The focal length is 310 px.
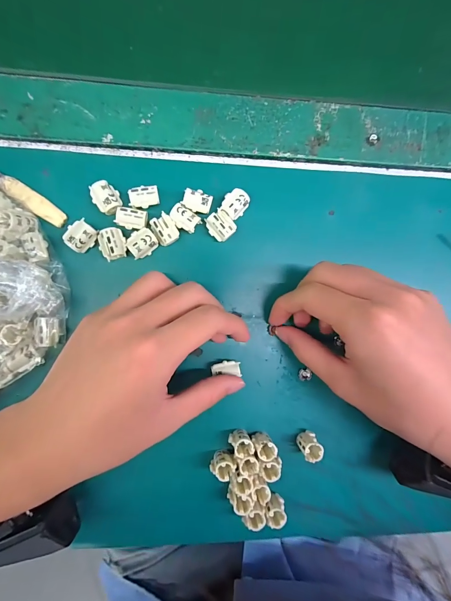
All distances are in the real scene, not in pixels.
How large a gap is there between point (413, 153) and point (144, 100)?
0.229 meters

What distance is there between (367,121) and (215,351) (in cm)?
23.2

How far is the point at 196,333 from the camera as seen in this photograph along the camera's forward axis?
0.190 metres

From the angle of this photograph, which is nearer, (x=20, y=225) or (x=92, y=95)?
(x=20, y=225)

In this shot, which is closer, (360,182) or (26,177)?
(26,177)

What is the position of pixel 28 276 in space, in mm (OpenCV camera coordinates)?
(-131, -16, 201)

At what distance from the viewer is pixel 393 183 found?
0.270 metres

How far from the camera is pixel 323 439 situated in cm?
26.1

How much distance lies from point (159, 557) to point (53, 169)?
46.9 centimetres

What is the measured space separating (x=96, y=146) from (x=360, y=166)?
218 mm

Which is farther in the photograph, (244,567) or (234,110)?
(244,567)

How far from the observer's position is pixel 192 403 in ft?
0.672

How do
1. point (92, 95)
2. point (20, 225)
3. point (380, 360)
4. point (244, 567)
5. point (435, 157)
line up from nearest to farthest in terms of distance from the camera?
point (380, 360)
point (20, 225)
point (92, 95)
point (435, 157)
point (244, 567)

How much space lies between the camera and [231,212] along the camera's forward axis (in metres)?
0.239

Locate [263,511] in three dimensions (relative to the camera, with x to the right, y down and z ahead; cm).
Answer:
(2.8, 15.8, 23.4)

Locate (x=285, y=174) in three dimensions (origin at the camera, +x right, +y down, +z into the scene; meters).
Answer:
(0.050, -0.106, 0.259)

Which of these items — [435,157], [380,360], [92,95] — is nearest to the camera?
[380,360]

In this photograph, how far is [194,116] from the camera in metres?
0.246

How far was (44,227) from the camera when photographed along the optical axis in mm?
229

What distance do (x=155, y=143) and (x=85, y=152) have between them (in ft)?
0.182

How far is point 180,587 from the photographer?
0.384 metres

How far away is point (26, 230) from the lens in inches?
8.58

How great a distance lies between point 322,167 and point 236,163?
7.2 cm
